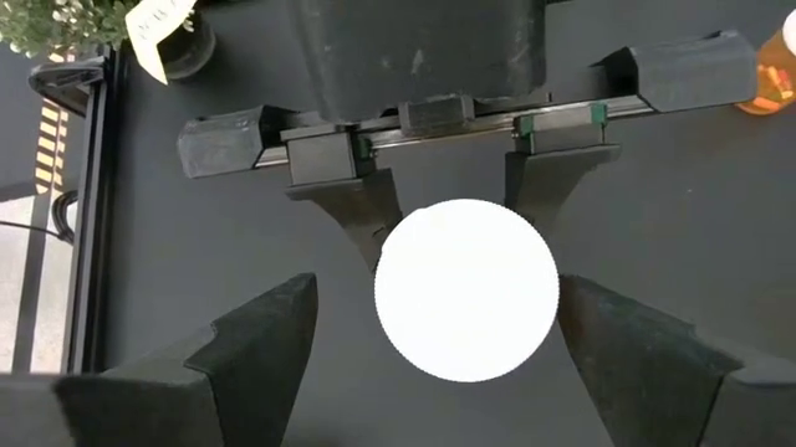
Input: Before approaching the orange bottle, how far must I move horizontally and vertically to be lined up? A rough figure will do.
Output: To face the orange bottle head-on, the hand should translate 221 mm right and 73 mm up.
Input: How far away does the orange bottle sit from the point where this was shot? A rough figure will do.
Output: The orange bottle has a depth from the camera of 246 mm.
